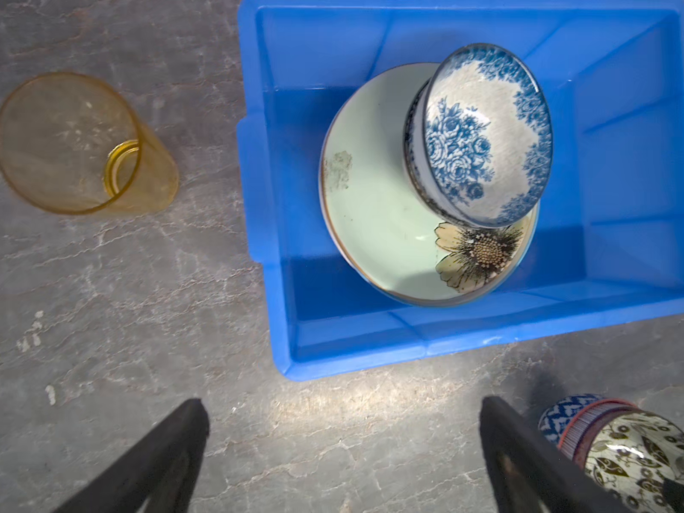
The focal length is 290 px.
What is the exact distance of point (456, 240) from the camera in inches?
10.81

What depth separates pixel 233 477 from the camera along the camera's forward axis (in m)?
0.29

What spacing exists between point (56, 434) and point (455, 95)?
1.457 ft

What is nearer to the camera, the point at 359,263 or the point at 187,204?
the point at 359,263

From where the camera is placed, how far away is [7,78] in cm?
24.8

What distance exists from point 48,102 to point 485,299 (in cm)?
38.7

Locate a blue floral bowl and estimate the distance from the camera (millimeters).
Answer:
(480, 141), 247 millimeters

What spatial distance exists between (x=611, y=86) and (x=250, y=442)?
0.49 m

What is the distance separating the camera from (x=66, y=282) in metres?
0.26

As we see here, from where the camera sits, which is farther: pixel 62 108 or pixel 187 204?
pixel 187 204

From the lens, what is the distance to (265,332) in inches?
11.33

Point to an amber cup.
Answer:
(72, 141)

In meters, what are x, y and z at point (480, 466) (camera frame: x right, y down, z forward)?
(0.154, 0.219, 0.328)

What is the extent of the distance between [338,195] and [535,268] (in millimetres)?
239

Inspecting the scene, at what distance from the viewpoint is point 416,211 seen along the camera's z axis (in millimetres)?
269

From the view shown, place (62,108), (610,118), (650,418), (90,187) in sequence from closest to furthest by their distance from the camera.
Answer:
(62,108) < (90,187) < (650,418) < (610,118)

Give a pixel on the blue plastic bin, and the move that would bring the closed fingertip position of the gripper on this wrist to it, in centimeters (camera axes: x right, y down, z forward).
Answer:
[632,134], offset (27.9, -15.9, 18.4)

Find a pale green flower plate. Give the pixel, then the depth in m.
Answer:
(375, 212), 0.263 m

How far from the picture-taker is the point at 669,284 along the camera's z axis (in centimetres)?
26.5

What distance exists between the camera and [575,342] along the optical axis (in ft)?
1.13

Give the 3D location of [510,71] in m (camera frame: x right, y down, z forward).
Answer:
(0.122, -0.126, 0.210)
